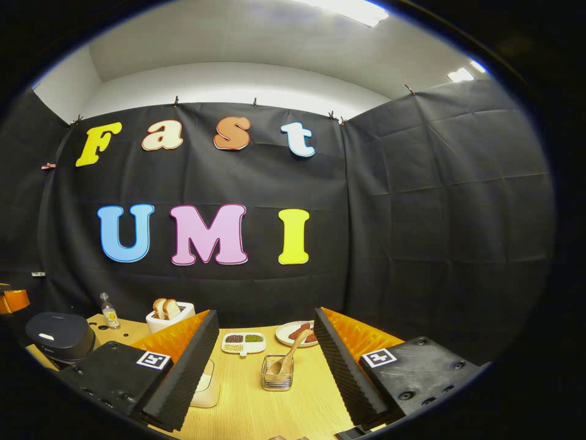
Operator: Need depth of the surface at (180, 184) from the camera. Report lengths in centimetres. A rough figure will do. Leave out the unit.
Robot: 84
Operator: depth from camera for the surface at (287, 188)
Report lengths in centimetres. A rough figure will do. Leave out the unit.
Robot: 107
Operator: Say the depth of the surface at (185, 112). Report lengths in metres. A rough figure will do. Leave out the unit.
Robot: 0.90
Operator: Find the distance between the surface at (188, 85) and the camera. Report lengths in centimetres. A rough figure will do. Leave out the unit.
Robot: 95
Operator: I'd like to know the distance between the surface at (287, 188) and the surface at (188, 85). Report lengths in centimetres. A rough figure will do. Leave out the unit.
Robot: 118
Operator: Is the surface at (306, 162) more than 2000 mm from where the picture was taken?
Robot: No.
